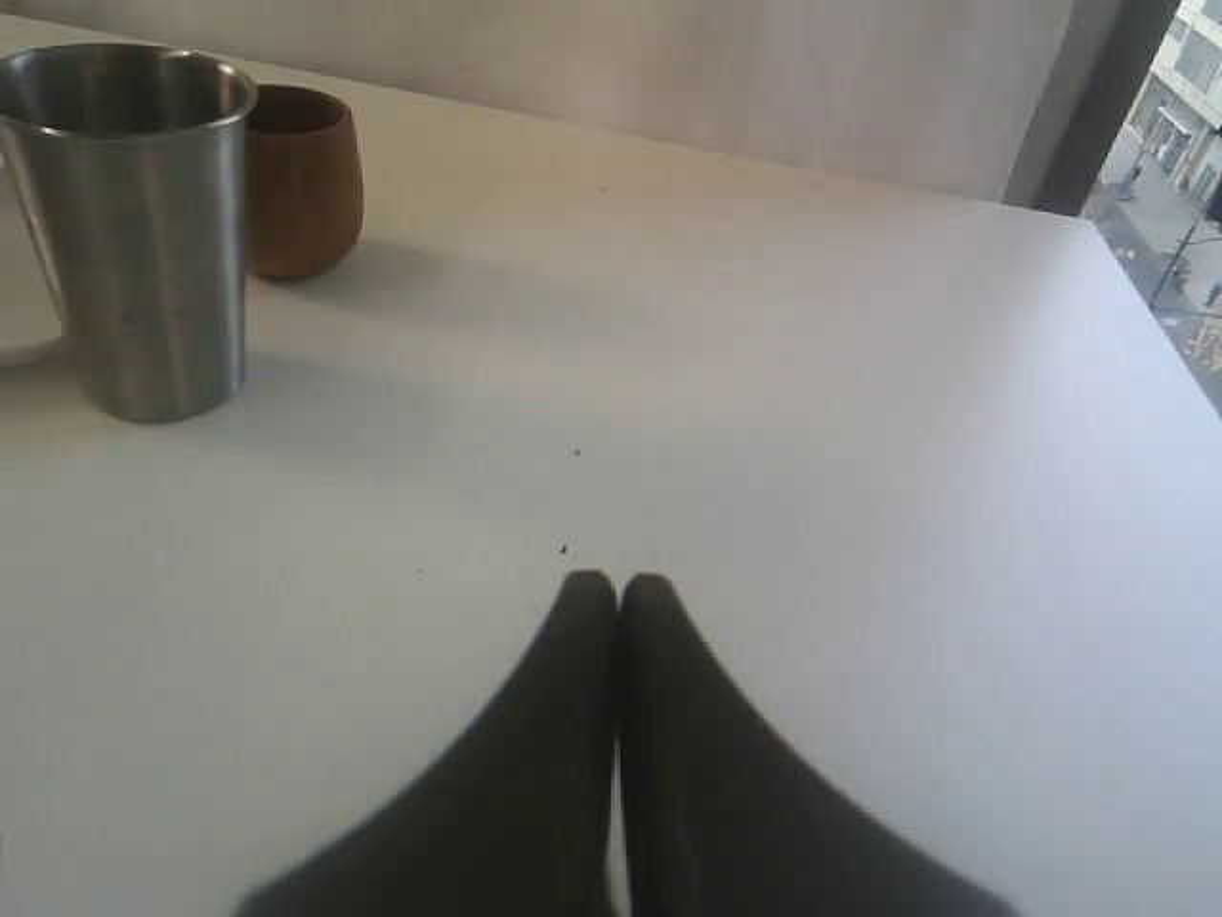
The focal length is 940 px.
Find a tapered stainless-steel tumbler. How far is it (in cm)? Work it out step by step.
Position in the image: (172, 253)
Edges: (127, 44), (127, 417)
Size in the image = 417 - 44 = 373 px
Real size ≈ 14.4 cm
Distance = focal length × real size / size in the image = 940 × 14.4 / 373 = 36.3 cm
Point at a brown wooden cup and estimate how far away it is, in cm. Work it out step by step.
Position in the image: (302, 157)
Edges: (304, 88), (304, 277)
Size in the image = 277 - 88 = 189 px
Real size ≈ 9.5 cm
Distance = focal length × real size / size in the image = 940 × 9.5 / 189 = 47.2 cm
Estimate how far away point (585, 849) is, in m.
0.063
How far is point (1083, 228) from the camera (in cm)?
71.6
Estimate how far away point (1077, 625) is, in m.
0.365
